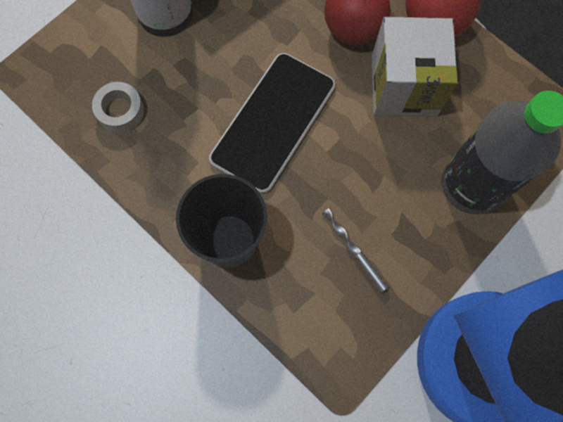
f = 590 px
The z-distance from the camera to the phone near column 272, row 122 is 24.8 inches.
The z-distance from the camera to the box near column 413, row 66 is 22.6 inches.
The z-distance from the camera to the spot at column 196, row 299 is 23.1 inches.
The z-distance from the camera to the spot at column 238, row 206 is 22.7 inches.
